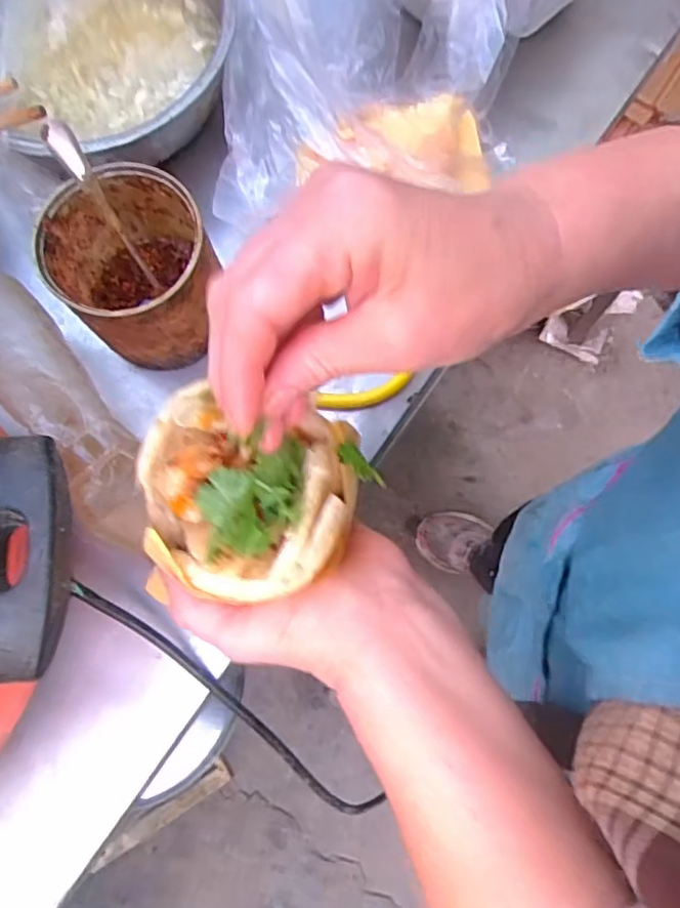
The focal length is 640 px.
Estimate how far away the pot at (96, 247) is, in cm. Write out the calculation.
Edges: (135, 163), (135, 366)
Real size ≈ 13.3 cm
Size in pixels = 366 - 163 = 203 px
Distance = focal length * real size / size in pixels = 640 * 13.3 / 203 = 41.9 cm
